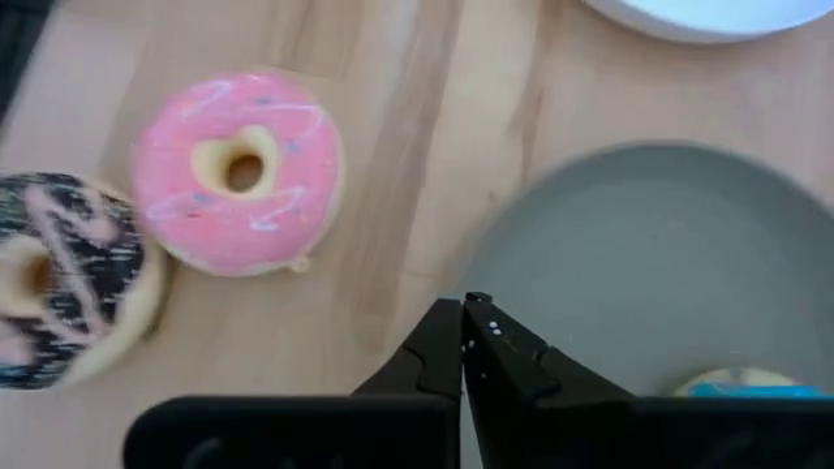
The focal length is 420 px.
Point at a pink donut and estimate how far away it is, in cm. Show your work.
Position in the image: (244, 116)
Edges: (133, 184), (343, 166)
Apparent span = √((343 - 133)² + (184 - 166)²) = 211 px
Actual span ≈ 7.7 cm
Distance from the camera = focal length × actual span / apparent span = 420 × 7.7 / 211 = 15.3 cm
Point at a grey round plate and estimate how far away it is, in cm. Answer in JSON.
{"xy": [656, 259], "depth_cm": 18.5}
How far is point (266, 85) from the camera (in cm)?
16.4
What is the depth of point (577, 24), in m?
0.206
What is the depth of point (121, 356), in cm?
16.8
